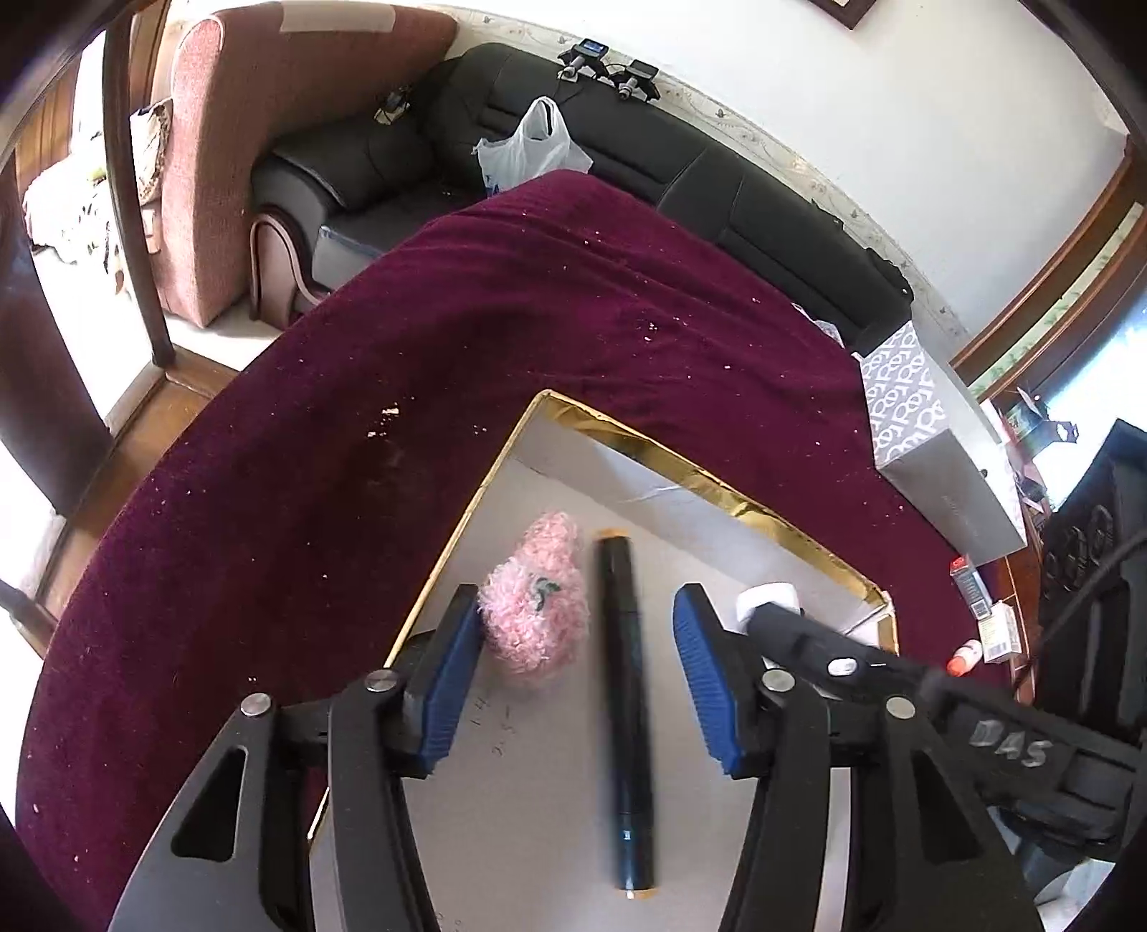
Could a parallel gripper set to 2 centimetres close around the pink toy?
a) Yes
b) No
b
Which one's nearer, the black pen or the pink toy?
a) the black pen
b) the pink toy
b
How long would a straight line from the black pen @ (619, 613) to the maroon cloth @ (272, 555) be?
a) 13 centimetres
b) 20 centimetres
a
